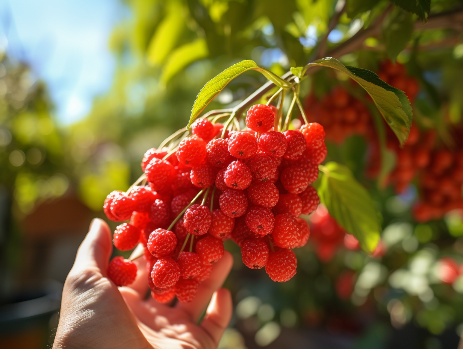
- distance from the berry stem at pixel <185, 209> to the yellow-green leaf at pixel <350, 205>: 9.1 cm
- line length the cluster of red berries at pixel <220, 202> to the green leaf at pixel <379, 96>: 7.2 cm
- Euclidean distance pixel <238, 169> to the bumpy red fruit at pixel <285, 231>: 3.0 cm
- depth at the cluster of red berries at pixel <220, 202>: 13.6 cm
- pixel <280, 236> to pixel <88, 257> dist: 10.9 cm
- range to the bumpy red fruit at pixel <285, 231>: 13.6 cm
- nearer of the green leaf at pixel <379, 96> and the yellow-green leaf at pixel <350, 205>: the green leaf
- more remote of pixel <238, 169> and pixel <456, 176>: pixel <456, 176>
